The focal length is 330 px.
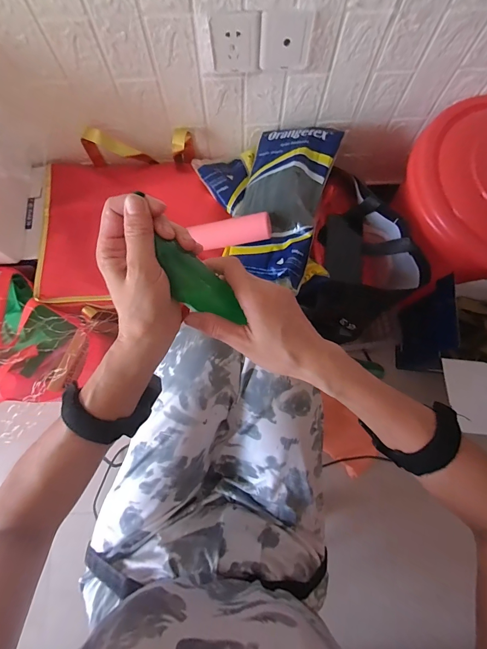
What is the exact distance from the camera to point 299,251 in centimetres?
58.6

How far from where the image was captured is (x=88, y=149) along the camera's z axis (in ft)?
2.301

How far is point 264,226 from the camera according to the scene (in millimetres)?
586

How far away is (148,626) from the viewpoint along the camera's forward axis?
0.771 ft

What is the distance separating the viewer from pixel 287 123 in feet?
2.181

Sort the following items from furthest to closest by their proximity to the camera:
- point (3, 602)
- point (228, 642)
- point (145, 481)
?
point (145, 481)
point (3, 602)
point (228, 642)

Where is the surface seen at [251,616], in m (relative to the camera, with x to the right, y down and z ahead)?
(0.006, 0.222, 0.252)

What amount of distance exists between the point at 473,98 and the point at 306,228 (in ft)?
1.290

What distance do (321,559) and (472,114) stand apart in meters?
0.790

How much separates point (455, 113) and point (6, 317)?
3.073 feet

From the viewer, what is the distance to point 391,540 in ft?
2.370

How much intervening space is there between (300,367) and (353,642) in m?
0.806

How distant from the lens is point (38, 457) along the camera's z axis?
29.6 cm

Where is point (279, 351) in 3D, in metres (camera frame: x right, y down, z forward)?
(0.031, 0.023, 0.290)

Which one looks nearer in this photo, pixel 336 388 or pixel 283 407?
pixel 336 388

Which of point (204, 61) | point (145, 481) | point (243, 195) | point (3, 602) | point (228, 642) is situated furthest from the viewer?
point (243, 195)

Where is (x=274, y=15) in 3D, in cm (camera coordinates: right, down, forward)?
(4.5, -45.4, 48.7)

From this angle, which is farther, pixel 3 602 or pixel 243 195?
pixel 243 195

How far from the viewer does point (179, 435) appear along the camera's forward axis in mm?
444

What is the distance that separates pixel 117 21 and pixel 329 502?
1.045 m

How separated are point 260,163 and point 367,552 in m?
0.876

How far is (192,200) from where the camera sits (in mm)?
725
